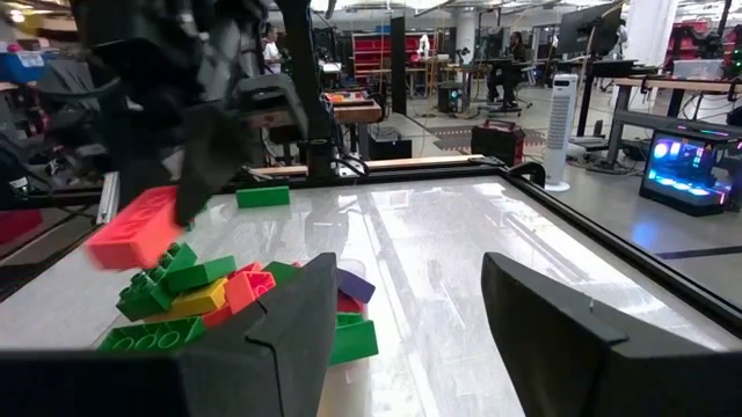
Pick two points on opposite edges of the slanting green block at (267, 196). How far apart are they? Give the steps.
Actual size ≈ 8.8 cm
Edges: (236, 199), (287, 195)
Size in the image = √((287 − 236)² + (199 − 195)²) = 51 px
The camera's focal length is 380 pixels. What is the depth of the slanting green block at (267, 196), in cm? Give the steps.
Depth = focal length × actual size / size in the image = 380 × 8.8 / 51 = 65.6 cm
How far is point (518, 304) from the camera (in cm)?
8.5
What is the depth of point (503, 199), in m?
0.660
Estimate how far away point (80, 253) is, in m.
0.536
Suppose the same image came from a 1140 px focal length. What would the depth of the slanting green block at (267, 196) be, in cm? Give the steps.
Depth = focal length × actual size / size in the image = 1140 × 8.8 / 51 = 196.7 cm
